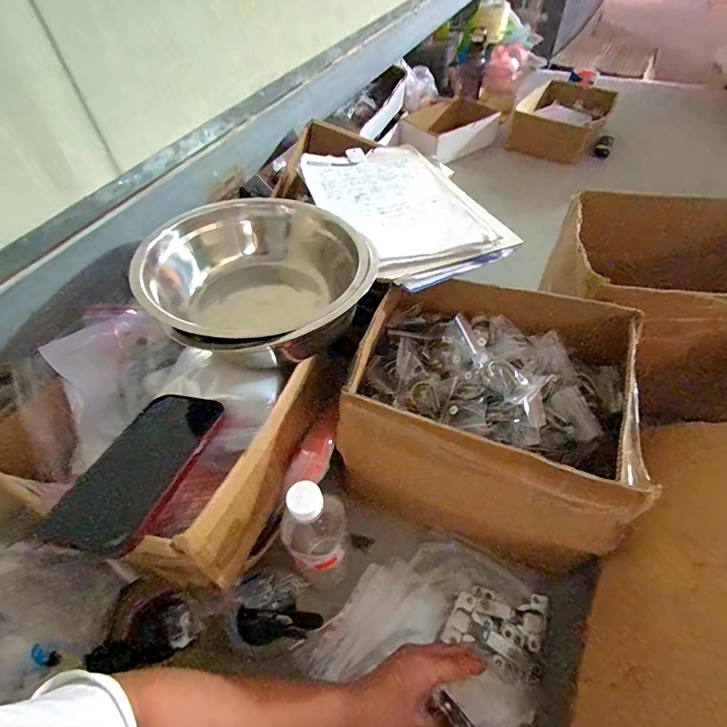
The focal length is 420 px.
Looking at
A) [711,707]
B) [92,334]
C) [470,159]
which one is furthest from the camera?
[470,159]

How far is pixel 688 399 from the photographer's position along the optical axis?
545 mm

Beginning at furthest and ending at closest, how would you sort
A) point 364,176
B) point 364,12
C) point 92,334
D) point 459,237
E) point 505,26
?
1. point 505,26
2. point 364,12
3. point 364,176
4. point 459,237
5. point 92,334

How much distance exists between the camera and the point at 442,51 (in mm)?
1705

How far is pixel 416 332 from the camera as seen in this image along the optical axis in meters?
0.55

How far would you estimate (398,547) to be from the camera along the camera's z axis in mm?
552

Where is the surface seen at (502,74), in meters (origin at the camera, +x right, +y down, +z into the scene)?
(0.418, -0.870, 1.260)

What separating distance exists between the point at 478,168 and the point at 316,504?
4.346 ft

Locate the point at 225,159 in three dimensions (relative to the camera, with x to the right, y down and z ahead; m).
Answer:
(-0.203, -0.301, 0.618)

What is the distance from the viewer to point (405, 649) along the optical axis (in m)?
0.42

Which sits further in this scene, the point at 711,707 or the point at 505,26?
the point at 505,26

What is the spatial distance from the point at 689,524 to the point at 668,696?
0.15m

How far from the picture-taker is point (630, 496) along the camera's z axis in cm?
36.5

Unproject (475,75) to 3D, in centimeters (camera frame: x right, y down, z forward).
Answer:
(33.7, -86.5, 125.6)

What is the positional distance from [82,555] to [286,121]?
0.69 metres

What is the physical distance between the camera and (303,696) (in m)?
0.39

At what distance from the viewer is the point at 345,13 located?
33.94 inches

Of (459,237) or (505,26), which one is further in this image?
(505,26)

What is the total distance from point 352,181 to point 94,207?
14.18 inches

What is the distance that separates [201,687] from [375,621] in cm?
20.4

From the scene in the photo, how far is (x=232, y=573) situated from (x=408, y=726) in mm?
211

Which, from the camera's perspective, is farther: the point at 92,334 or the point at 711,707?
the point at 92,334

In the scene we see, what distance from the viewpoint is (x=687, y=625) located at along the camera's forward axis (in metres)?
0.36
